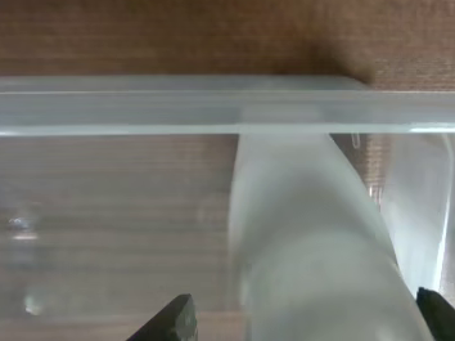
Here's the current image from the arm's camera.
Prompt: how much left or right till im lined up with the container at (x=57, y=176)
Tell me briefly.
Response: Probably 9.8 centimeters to the left.

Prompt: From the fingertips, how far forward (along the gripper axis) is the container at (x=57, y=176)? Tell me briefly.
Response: Around 8.3 centimeters forward.

